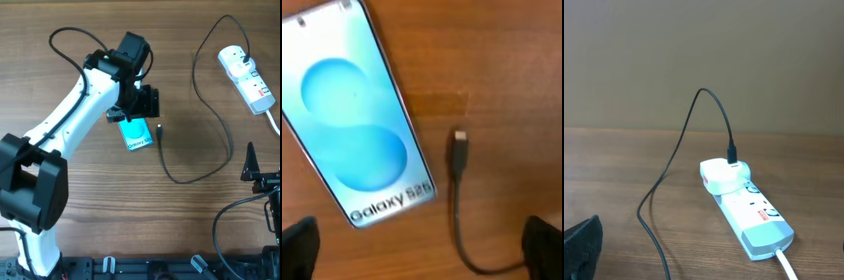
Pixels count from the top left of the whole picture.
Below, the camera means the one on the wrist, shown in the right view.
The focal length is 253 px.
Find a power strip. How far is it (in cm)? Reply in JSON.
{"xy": [749, 214], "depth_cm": 33.7}
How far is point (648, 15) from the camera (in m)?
0.54
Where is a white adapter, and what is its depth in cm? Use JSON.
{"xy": [724, 175], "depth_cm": 36.9}
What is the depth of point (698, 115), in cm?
63.2
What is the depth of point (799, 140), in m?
0.60
